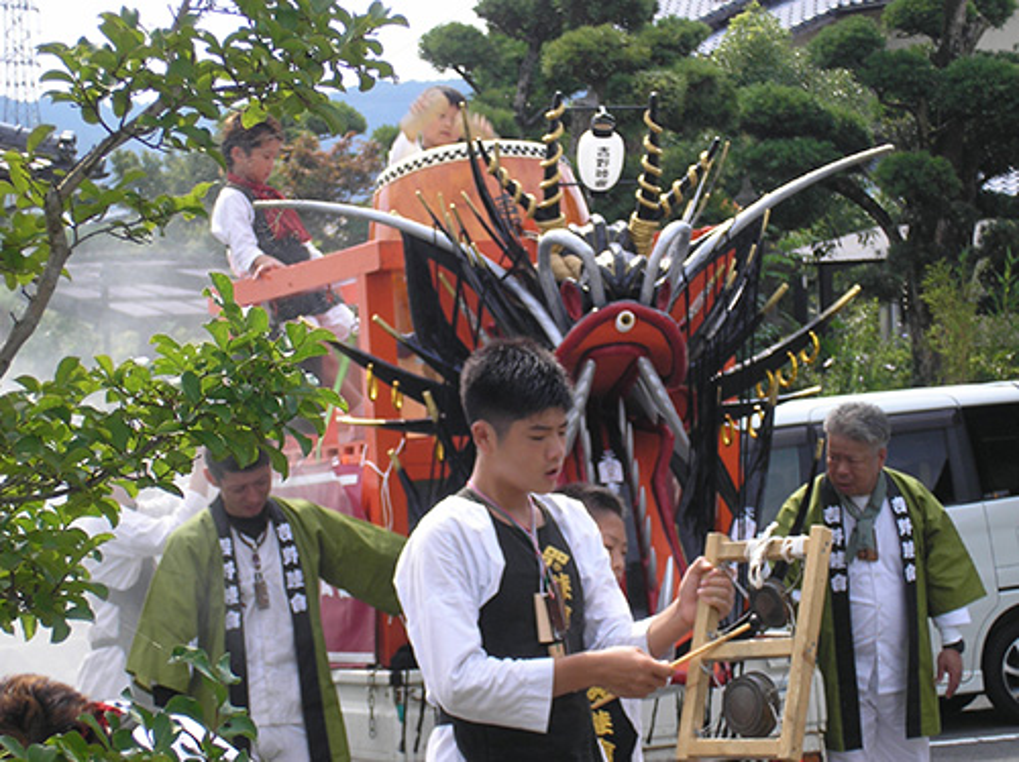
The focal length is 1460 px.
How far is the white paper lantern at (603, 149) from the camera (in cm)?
660.9
